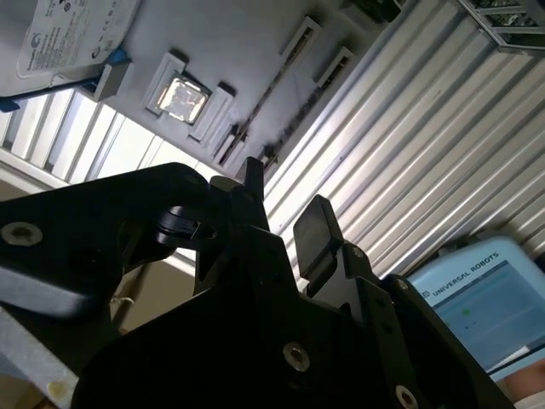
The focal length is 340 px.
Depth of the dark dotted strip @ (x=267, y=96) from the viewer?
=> 29.8 centimeters
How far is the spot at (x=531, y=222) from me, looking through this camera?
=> 37.2 centimeters
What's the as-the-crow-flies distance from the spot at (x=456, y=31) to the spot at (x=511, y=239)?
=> 21.8 centimeters
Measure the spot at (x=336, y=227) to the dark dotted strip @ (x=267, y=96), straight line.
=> 19.8 centimeters
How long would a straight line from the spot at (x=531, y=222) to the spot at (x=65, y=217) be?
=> 45.0 centimeters
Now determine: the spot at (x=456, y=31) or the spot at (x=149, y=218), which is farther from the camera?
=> the spot at (x=456, y=31)
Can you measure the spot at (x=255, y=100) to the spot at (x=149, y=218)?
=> 23.4 centimeters
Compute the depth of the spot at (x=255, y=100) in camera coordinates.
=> 29.9 centimeters
